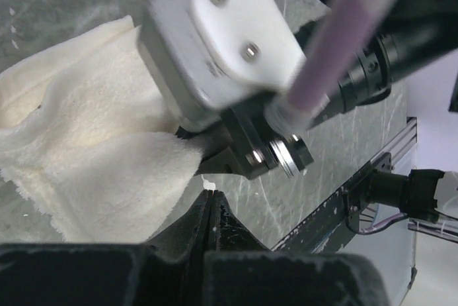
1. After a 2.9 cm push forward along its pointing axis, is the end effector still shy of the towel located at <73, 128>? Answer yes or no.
yes
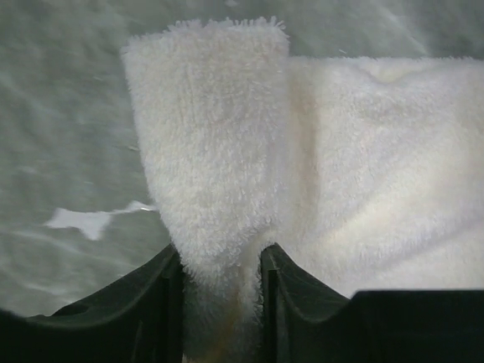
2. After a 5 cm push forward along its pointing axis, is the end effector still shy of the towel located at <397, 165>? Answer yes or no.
no
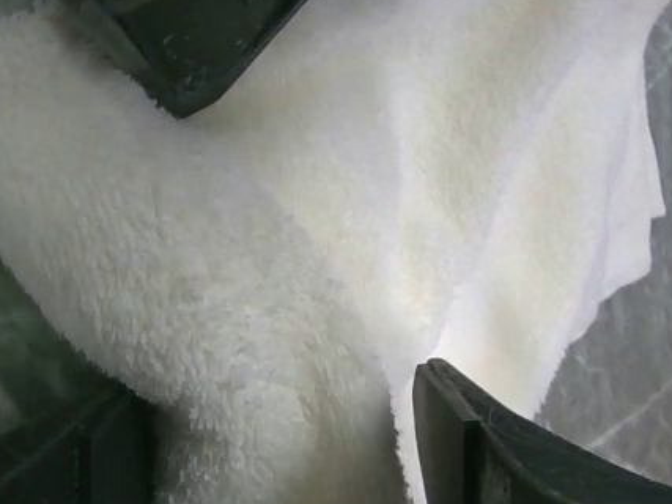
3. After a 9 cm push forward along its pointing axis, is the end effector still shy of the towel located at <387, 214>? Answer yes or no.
no
